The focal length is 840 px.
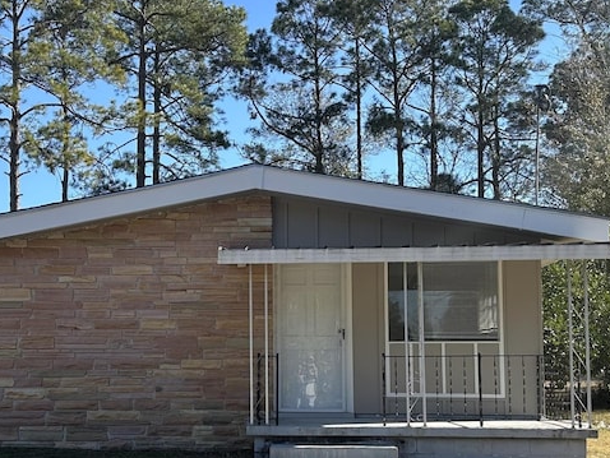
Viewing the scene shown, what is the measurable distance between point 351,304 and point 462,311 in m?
1.36

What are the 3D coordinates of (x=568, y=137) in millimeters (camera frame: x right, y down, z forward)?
(7067, -2418, 23965)

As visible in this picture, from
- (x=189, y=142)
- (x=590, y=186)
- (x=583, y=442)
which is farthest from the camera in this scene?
(x=189, y=142)

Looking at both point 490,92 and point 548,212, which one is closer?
point 548,212

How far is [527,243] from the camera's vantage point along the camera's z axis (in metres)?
10.6

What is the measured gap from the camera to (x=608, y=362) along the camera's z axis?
15951mm

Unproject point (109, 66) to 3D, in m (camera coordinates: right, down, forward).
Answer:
(-5.78, -4.75, 24.77)

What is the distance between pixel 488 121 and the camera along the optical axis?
101 feet

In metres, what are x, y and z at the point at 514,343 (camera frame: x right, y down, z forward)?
(2.55, 1.42, 10.50)

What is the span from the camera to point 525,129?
1218 inches

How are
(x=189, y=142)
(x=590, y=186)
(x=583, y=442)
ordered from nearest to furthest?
(x=583, y=442), (x=590, y=186), (x=189, y=142)

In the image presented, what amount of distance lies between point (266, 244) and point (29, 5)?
55.7 feet

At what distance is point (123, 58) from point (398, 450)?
20240mm

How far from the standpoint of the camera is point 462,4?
30502 mm

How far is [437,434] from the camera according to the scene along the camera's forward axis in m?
9.15

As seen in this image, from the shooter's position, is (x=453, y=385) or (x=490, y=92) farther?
(x=490, y=92)

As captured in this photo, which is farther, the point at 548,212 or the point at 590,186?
the point at 590,186

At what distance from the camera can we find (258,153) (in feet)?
96.2

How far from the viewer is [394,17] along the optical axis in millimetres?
30526

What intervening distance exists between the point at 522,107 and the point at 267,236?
22.4 m

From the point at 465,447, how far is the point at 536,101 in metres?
23.2

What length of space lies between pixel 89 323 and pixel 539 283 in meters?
5.53

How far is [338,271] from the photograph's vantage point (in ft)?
34.6
